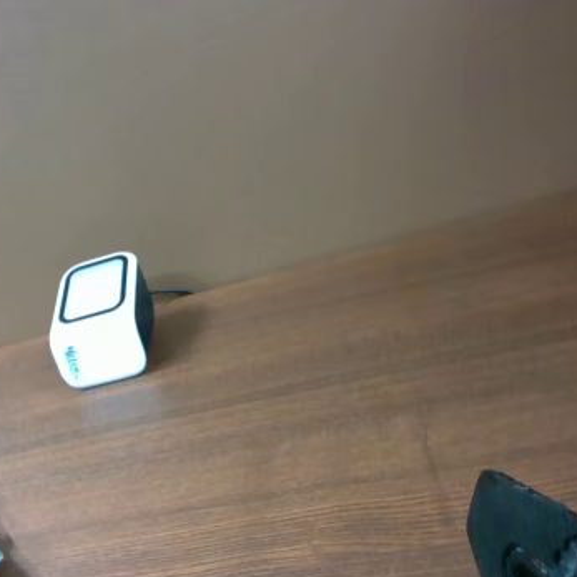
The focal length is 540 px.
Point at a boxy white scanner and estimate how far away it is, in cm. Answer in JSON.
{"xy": [105, 315], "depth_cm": 50.6}
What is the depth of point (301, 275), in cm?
60.0
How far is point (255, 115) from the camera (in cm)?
55.4
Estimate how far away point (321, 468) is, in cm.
34.3
